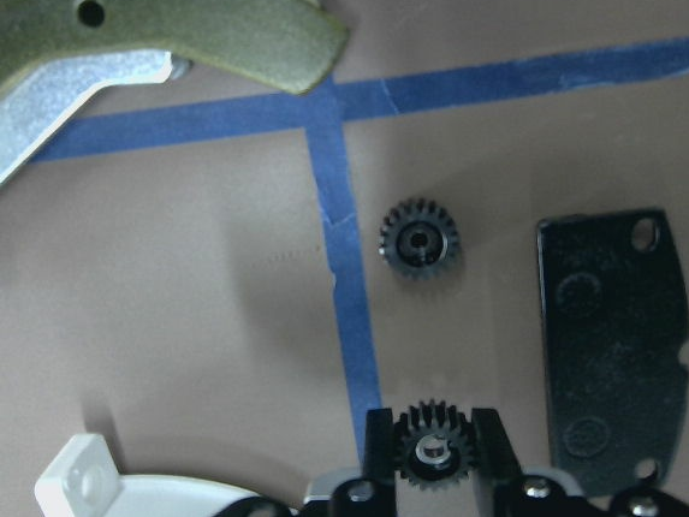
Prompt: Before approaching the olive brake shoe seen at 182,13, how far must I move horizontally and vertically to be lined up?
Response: left 5.6 centimeters, then up 11.0 centimeters

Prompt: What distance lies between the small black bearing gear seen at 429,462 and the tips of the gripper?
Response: roughly 1.5 centimeters

